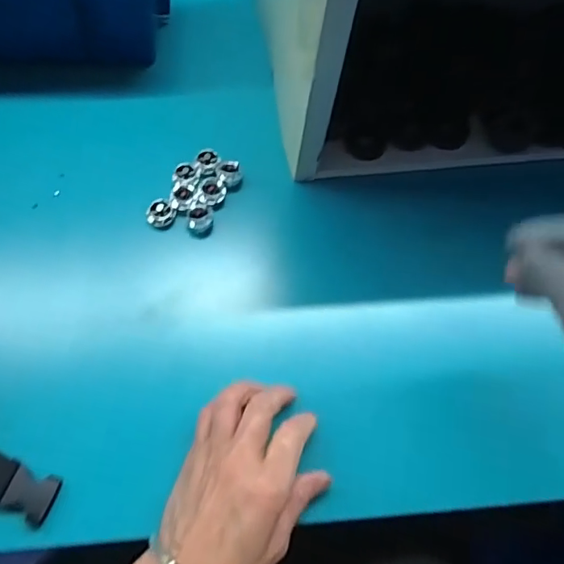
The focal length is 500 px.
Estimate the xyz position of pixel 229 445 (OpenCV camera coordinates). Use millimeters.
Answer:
(-36, 103, 340)

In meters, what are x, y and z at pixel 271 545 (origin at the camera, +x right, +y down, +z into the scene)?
(-0.009, 0.158, 0.336)

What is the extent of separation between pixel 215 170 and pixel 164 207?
6.3 centimetres

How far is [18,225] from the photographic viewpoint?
0.426 meters

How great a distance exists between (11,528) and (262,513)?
0.556ft

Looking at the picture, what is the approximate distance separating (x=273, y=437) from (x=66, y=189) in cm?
29.7

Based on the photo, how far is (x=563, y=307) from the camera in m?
0.308

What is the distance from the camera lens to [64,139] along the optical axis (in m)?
0.472

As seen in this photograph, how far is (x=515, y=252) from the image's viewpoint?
32.7cm

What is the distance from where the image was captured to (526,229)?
324 millimetres

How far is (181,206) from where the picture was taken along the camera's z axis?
17.33 inches

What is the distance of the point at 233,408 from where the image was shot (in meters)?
0.351

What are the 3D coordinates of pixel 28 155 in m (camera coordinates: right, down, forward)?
(-0.251, -0.125, 0.453)

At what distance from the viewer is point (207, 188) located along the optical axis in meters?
0.445

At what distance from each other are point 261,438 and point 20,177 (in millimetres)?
325

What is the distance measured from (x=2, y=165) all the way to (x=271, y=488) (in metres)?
0.371

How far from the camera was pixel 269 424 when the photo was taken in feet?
1.142
